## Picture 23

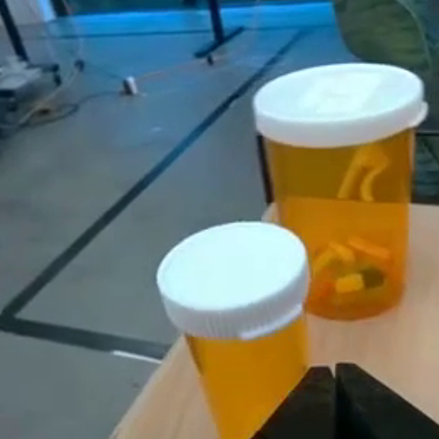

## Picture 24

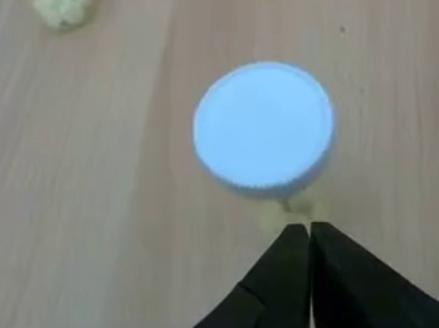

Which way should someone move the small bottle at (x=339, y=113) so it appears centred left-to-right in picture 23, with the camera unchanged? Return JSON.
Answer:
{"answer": "left"}
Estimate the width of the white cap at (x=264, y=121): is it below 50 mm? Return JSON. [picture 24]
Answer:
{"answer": true}
